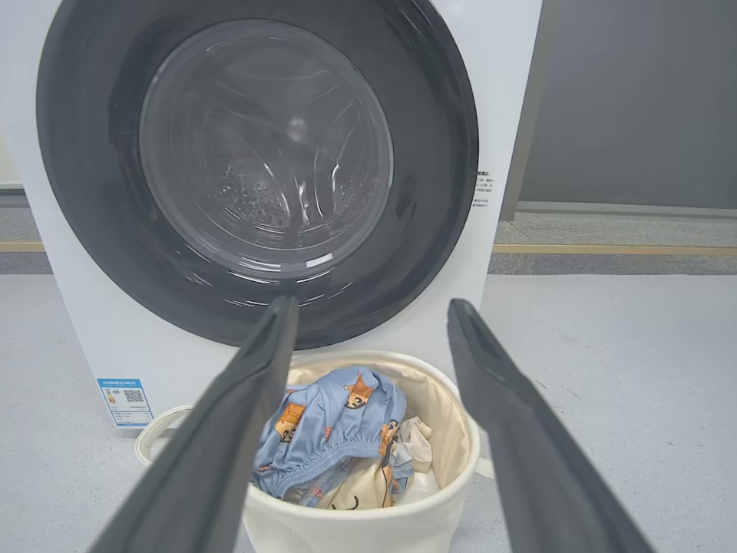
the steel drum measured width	0.313 m
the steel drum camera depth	0.506 m
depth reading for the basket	0.489 m
